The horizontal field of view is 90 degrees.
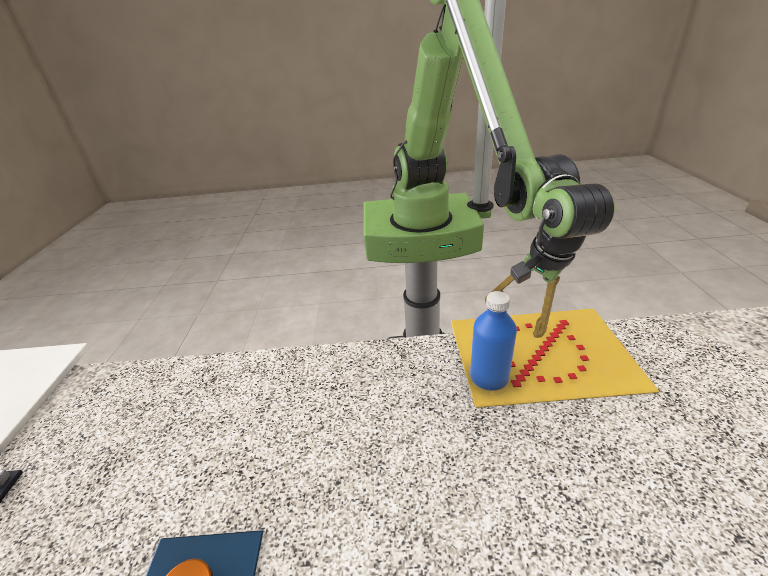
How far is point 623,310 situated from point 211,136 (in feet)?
14.264

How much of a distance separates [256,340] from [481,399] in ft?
6.247

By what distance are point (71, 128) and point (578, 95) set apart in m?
5.581

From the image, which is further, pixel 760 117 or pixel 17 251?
pixel 17 251

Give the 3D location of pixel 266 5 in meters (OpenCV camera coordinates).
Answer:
(-1.123, -2.699, 3.693)

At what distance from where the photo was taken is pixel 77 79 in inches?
156.50

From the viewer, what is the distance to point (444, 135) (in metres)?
1.039

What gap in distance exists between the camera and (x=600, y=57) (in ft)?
13.319

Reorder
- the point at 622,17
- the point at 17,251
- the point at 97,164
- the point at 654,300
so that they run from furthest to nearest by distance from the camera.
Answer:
the point at 97,164
the point at 622,17
the point at 17,251
the point at 654,300

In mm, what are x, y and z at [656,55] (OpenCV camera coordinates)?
(2870, -2449, 4071)

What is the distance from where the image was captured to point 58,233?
13.033 feet

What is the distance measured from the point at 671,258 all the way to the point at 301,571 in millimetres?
3216

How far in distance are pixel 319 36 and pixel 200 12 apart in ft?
3.717

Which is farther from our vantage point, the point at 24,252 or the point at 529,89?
the point at 529,89

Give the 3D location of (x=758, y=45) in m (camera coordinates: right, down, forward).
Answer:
(3.145, -2.037, 3.246)

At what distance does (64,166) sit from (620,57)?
19.698ft

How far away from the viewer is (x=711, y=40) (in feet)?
12.085

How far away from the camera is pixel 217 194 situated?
15.348 ft

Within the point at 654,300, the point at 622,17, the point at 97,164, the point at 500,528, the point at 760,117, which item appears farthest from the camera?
the point at 97,164

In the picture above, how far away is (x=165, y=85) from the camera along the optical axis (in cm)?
403.9

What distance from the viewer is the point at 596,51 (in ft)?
13.211

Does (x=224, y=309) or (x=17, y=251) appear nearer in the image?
(x=224, y=309)

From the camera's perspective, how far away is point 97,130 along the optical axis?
167.66 inches
